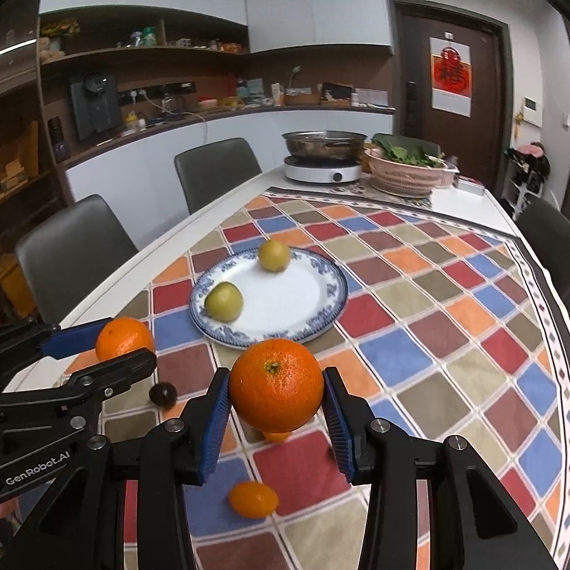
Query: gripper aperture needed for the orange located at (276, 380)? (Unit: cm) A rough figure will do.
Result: It's about 4 cm across.
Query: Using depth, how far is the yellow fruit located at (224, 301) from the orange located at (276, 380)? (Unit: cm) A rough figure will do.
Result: Around 22 cm, point to point.
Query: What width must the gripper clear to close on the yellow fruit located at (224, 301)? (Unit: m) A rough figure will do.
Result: Maybe 0.04 m.
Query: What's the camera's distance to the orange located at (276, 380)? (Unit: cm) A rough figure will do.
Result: 10 cm, roughly.
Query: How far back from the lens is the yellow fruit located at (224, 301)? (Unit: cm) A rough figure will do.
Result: Roughly 31 cm from the viewpoint.
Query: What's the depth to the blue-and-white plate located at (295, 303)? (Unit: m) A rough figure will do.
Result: It's 0.35 m away.
